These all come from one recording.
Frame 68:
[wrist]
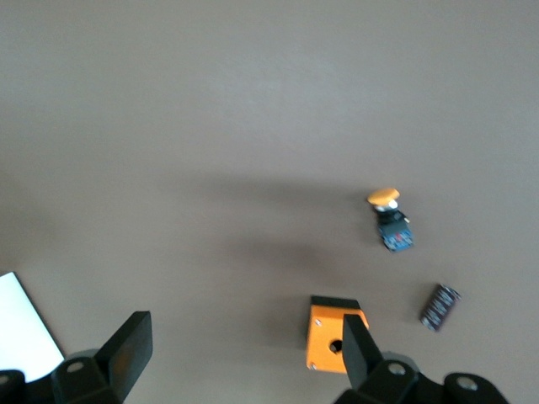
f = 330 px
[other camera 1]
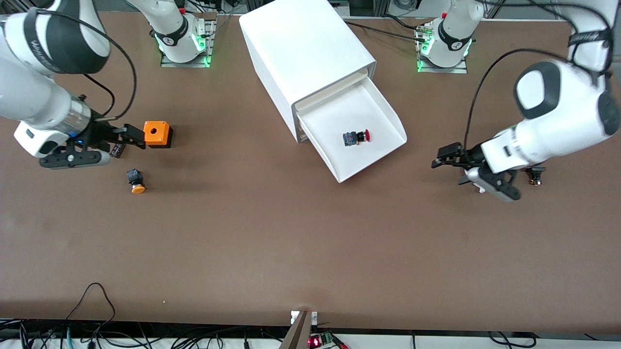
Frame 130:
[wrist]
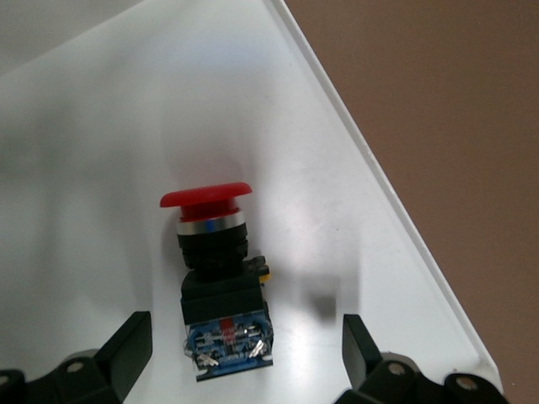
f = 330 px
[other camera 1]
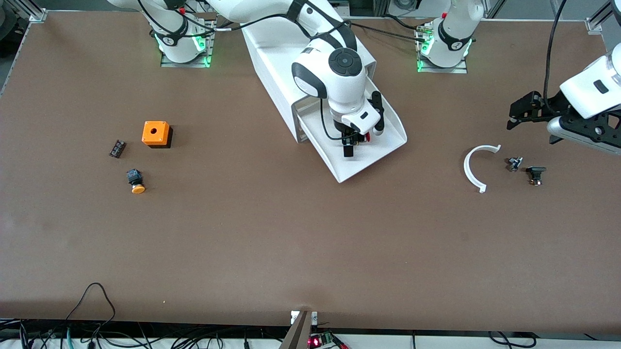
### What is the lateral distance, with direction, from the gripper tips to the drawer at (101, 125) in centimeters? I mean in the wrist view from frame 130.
left: 7.1

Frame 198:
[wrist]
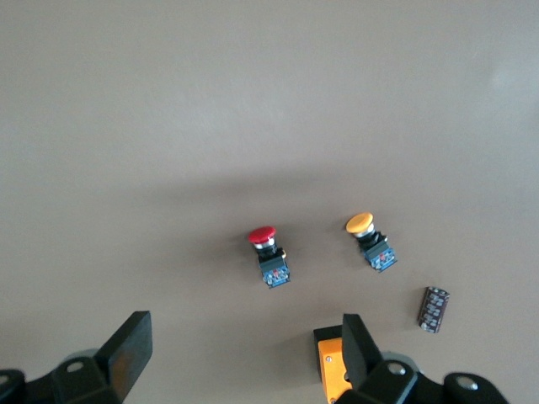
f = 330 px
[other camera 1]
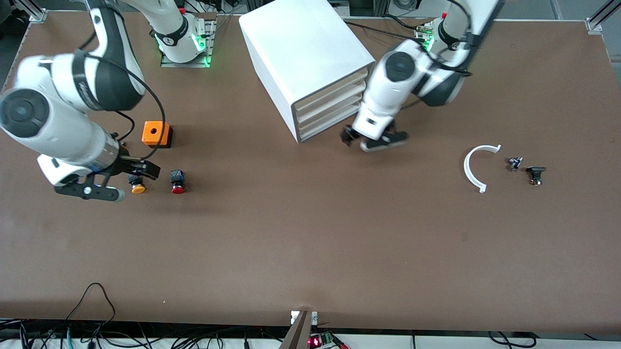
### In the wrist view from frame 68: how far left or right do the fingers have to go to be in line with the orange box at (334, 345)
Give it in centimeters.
right: 9.8

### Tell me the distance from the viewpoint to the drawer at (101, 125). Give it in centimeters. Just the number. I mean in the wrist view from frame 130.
15.6

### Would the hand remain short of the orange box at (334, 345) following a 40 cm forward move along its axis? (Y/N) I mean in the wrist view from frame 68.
N

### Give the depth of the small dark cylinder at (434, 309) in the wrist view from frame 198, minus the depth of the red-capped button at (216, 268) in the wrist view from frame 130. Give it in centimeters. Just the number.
33.9

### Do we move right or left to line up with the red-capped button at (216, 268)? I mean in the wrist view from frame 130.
left

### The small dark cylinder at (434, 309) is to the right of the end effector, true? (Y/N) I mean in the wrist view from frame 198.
Y

